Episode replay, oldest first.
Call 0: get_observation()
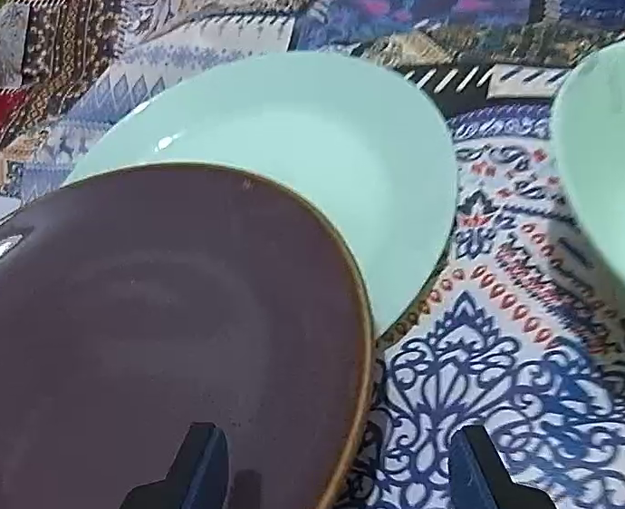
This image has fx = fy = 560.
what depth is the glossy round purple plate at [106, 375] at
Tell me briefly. Around 16.2 cm.
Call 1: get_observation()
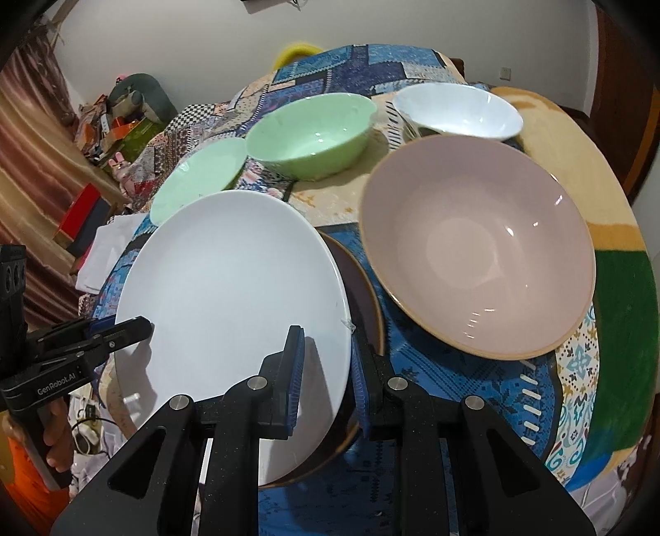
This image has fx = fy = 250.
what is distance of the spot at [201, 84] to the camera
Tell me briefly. 112.0 cm.
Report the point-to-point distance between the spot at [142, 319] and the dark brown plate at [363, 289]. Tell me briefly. About 16.2 cm, straight-line.
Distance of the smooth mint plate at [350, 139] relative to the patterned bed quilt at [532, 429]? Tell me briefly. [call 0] 14.5 cm or so.
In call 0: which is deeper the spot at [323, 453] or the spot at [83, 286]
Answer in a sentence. The spot at [83, 286] is the farther one.
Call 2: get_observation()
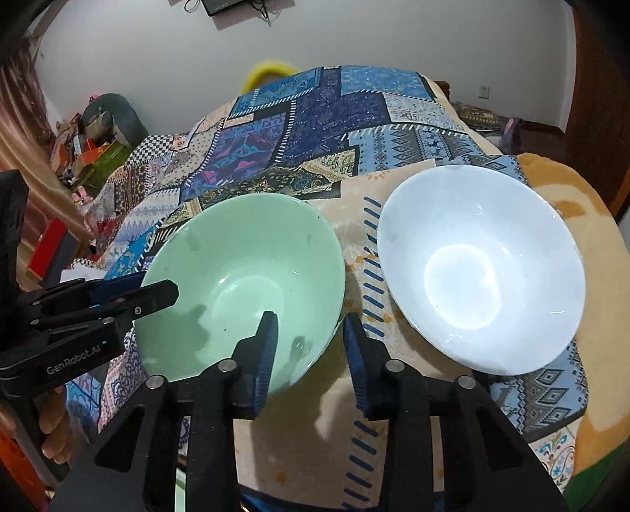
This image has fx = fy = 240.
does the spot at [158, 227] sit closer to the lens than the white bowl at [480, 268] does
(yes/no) No
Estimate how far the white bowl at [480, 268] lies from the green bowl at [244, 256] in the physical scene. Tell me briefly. 17.5 cm
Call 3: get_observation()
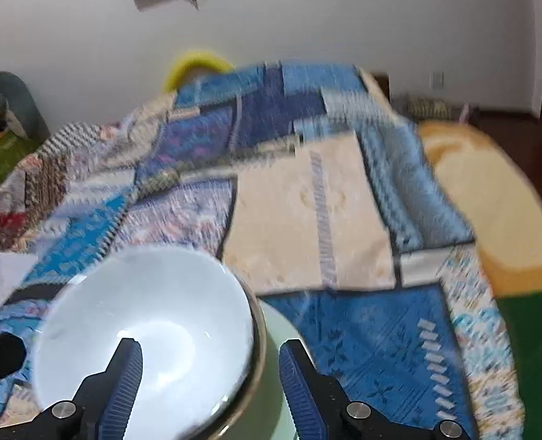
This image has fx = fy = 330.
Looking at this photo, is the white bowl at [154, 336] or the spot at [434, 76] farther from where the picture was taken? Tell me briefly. Farther: the spot at [434, 76]
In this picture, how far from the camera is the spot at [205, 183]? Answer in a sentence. It's about 41.2 cm away.
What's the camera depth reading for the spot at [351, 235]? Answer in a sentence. Its depth is about 31.3 cm.
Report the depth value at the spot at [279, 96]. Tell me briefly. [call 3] Roughly 68.9 cm.
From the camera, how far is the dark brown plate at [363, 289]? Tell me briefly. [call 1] Roughly 14.4 cm from the viewpoint.
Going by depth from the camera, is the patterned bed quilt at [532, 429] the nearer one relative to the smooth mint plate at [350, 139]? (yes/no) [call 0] Yes
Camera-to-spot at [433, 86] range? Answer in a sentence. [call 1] It's roughly 22.5 cm from the lens.
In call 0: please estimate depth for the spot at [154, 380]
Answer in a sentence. It's roughly 15.6 cm from the lens.
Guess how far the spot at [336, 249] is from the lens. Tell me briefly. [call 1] Depth: 16.5 cm.
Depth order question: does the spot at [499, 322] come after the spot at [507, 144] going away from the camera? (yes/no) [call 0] No
